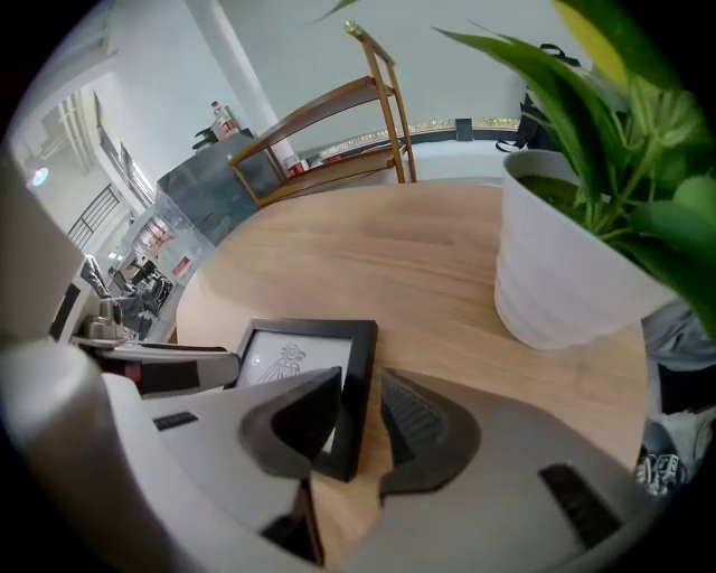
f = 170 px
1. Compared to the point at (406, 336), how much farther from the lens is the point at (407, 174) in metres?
0.505 m
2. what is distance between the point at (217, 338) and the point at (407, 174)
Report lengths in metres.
0.822 m
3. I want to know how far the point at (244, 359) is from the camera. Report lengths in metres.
0.156 m
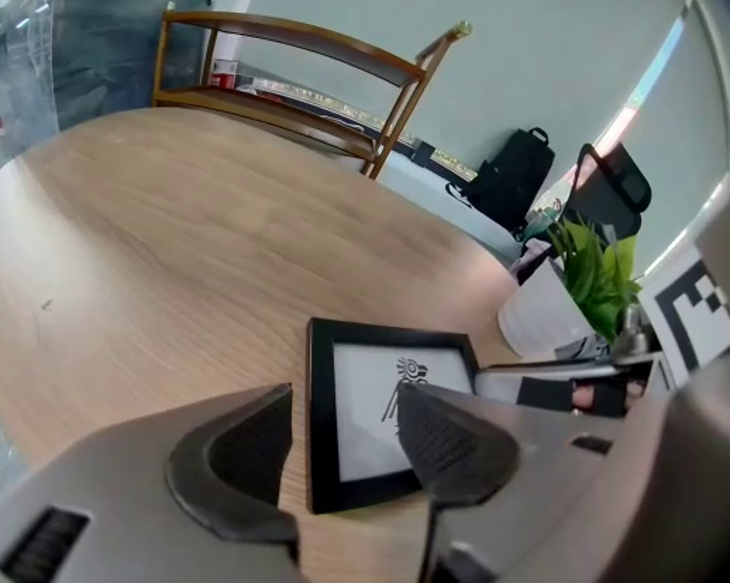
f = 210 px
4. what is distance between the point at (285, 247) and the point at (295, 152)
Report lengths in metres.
0.253 m
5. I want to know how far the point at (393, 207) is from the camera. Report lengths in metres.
0.336 m
